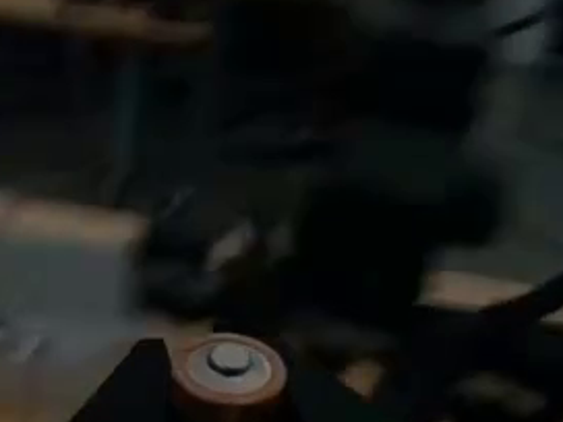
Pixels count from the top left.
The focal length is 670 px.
Operator: what depth is the surface at (63, 367) at
Use cm.
Robot: About 45.4 cm.
Operator: Let me know the depth of the silver terminal at (228, 367). Use cm.
Robot: About 8.5 cm.
Operator: In this photo, does the surface at (234, 274) lie less than 20 cm from the point the shot was taken from?
Robot: No.
Operator: What's the z-distance of the surface at (499, 392) from the camera (cm)?
Robot: About 30.5 cm.
Operator: Does the surface at (185, 145) fall at a range of less than 150 cm from the camera?
Robot: No.
Operator: Is the surface at (290, 400) further back in the scene than the surface at (218, 311)?
Robot: No.
Operator: What's the depth to the surface at (265, 392) (cm)?
Robot: About 8.4 cm.
